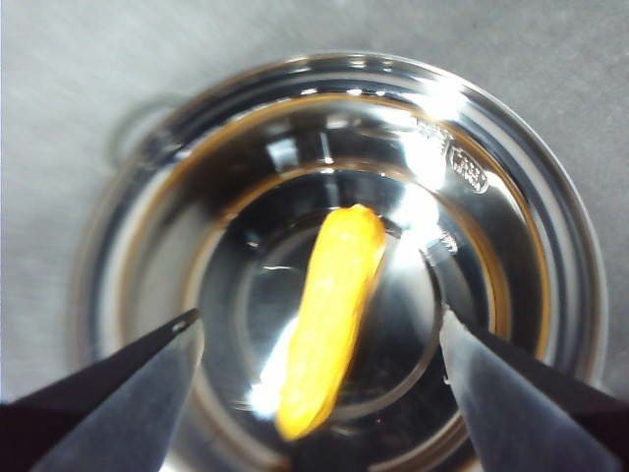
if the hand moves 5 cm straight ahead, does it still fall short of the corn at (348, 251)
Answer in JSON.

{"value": true}

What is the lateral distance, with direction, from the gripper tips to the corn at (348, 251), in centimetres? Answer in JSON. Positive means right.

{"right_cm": 1.5}

